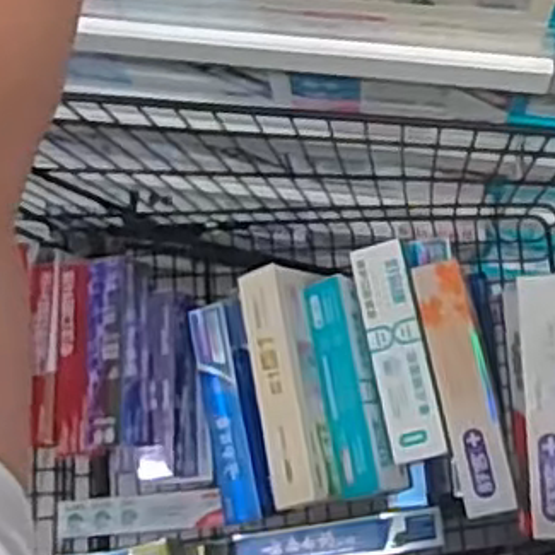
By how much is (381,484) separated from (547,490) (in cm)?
15.2

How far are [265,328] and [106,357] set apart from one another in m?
0.172

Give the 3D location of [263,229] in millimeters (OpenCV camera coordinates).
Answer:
(-14, -54, 1121)

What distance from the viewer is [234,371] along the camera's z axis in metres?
1.016

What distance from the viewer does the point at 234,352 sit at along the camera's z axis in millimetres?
1023

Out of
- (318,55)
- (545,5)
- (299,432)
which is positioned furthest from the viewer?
(299,432)

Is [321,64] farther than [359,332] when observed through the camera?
No

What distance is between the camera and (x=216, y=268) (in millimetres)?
1163

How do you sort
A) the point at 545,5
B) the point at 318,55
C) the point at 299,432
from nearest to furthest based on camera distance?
1. the point at 545,5
2. the point at 318,55
3. the point at 299,432

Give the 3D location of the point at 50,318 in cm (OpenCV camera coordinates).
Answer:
(-23.3, 4.1, 106.1)

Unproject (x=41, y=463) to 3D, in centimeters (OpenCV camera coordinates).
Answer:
(-24.7, 19.5, 109.7)

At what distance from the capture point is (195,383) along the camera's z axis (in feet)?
3.441

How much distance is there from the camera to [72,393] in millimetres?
1057

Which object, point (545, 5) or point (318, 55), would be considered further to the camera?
point (318, 55)

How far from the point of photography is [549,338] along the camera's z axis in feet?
2.927

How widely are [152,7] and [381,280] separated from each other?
341mm

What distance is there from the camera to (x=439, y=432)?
0.911 m

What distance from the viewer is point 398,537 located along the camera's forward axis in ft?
3.275

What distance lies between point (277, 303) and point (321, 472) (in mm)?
163

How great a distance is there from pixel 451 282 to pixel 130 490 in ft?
1.420

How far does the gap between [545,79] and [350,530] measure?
495 mm

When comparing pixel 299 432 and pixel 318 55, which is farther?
pixel 299 432

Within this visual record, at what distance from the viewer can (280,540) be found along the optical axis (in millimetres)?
1026
